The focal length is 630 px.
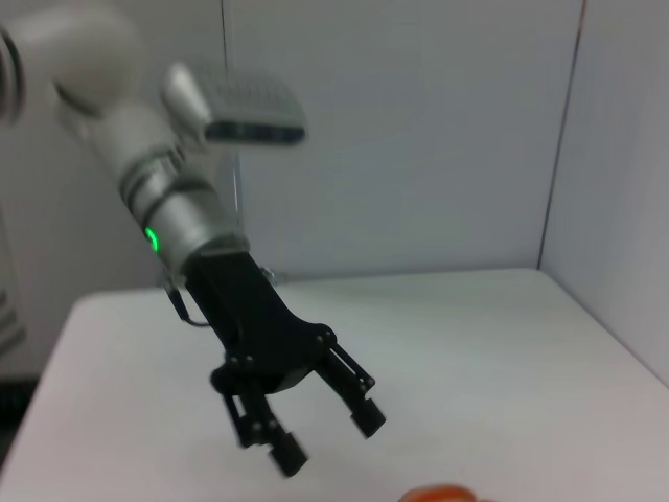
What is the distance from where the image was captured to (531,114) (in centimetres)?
75.9

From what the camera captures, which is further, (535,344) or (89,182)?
(89,182)

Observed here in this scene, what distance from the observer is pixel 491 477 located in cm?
48.7

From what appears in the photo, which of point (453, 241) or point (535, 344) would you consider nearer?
point (535, 344)

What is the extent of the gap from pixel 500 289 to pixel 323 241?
0.22 meters

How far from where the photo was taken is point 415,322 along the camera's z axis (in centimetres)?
69.1

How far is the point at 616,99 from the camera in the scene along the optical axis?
669 mm

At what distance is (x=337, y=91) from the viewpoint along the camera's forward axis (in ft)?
2.34

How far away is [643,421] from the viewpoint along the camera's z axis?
0.55 metres

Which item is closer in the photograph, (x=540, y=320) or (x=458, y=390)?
(x=458, y=390)

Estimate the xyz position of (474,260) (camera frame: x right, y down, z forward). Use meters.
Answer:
(0.175, 0.011, 0.835)

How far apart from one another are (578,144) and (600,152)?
47 mm

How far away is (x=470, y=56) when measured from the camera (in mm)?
719

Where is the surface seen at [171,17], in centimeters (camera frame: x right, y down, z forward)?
(-17.9, -24.8, 67.3)

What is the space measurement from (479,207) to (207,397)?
1.372 ft

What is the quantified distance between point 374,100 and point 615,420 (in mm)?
413

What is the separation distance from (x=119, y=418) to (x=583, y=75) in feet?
2.00

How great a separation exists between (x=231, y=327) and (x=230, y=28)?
0.44 m

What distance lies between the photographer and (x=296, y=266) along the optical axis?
31.47 inches

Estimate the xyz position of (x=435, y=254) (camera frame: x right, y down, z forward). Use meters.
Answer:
(0.122, 0.003, 0.823)

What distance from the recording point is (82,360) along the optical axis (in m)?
0.63
